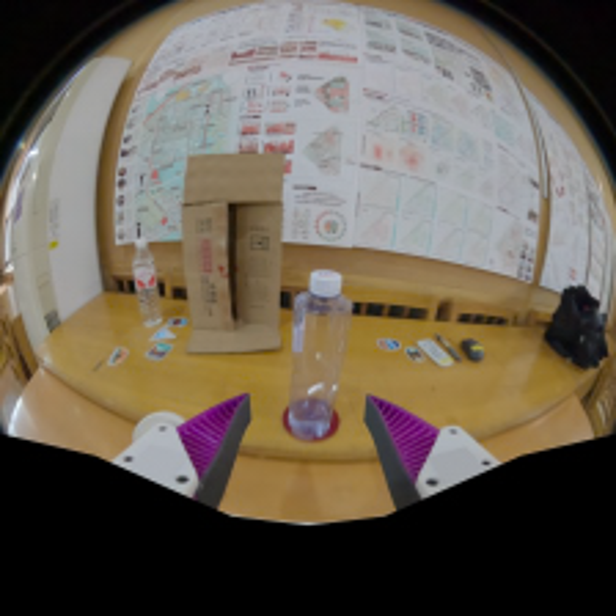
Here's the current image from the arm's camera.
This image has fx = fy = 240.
**Report the point-to-point distance between the surface at (268, 353) and the surface at (259, 334). (in cm)**
6.5

**From this vantage point, how far off is the surface at (378, 251) in cm?**
67.9

**Need the camera-distance difference: the surface at (240, 325) minus the surface at (133, 411). (in cm)**
28.1

